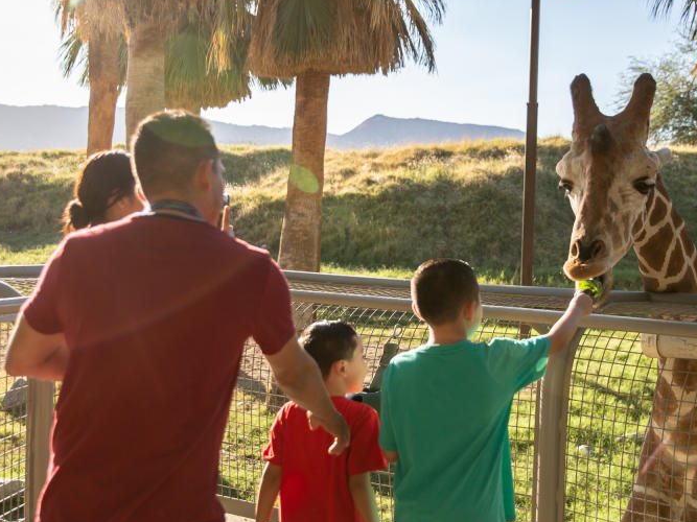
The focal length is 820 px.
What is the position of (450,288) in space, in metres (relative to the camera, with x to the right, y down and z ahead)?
(0.31, 0.09, 2.49)

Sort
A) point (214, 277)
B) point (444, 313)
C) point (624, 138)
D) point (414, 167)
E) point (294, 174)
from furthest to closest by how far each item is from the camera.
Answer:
point (414, 167) → point (294, 174) → point (624, 138) → point (444, 313) → point (214, 277)

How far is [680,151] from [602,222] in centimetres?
2540

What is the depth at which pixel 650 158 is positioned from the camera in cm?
367

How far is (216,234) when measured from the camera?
2.07m

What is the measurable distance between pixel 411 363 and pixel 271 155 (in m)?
33.5

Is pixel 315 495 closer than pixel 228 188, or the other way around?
pixel 315 495

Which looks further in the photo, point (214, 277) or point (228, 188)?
point (228, 188)

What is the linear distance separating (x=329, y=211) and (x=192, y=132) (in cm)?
2314

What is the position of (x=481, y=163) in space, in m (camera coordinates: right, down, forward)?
(4.42, -3.24, 26.98)

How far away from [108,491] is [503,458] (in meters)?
1.27

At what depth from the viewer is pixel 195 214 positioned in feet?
7.06

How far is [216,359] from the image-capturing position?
2.06 m

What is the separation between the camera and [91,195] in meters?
2.94

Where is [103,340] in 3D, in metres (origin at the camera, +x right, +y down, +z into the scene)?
(-0.58, 0.19, 2.03)

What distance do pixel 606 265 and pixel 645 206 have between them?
26.7 inches

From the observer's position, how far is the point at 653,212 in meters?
3.92

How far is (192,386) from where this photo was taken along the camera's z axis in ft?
6.71

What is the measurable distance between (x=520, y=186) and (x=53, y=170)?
2035 centimetres

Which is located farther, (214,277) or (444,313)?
(444,313)

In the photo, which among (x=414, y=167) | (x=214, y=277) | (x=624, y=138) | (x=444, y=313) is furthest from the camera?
(x=414, y=167)

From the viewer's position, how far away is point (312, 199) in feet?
35.1

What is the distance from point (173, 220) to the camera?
2.09 m
